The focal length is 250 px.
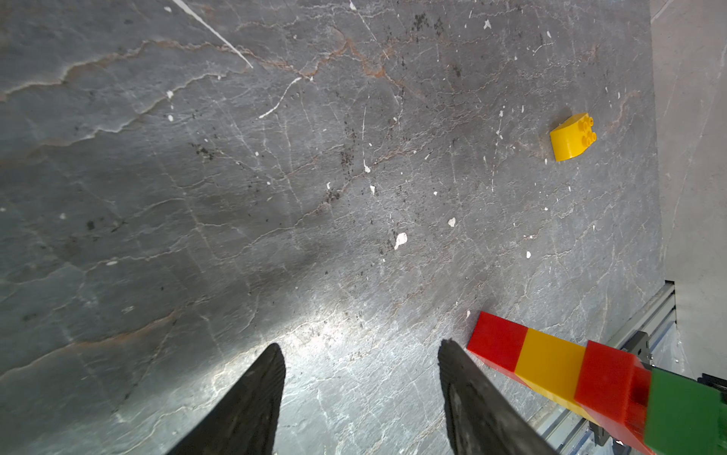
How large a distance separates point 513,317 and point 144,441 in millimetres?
263

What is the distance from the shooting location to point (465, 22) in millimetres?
206

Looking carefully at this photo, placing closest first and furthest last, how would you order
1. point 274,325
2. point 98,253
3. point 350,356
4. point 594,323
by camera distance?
point 98,253, point 274,325, point 350,356, point 594,323

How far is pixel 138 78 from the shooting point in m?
0.10

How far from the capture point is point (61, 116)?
0.09 m

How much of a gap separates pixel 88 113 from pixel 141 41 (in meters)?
0.04

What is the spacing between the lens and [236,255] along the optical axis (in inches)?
4.84

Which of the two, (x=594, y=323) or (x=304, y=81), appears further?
(x=594, y=323)

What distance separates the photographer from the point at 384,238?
165 millimetres

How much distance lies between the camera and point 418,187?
18.0 centimetres

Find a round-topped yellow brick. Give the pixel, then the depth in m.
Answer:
(572, 135), 0.264 m

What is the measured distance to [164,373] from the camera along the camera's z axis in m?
0.11

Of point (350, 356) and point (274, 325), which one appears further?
point (350, 356)

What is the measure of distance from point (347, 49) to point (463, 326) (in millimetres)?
203

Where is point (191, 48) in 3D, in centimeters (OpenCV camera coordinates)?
(-7.7, -7.1, 11.5)

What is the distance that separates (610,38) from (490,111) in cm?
31.8

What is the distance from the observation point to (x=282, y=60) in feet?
0.44

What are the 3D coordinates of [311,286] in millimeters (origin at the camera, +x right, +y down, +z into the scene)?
(-28, 35, 141)
